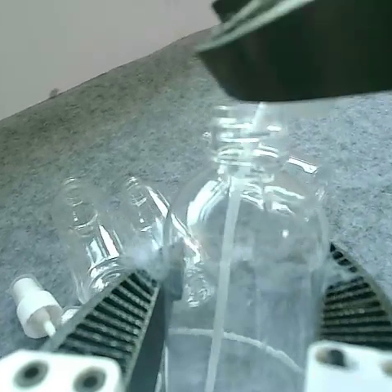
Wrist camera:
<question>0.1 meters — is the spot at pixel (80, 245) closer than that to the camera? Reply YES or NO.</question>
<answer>NO.</answer>
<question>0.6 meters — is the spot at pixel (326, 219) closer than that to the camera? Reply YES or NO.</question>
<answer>YES.</answer>
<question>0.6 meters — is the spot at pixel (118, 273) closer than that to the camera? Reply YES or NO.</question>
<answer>YES.</answer>
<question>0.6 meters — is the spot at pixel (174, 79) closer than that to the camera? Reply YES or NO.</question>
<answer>YES.</answer>
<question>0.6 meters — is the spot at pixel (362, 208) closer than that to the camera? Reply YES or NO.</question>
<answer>YES.</answer>
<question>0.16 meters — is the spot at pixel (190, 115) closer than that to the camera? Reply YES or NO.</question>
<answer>NO.</answer>
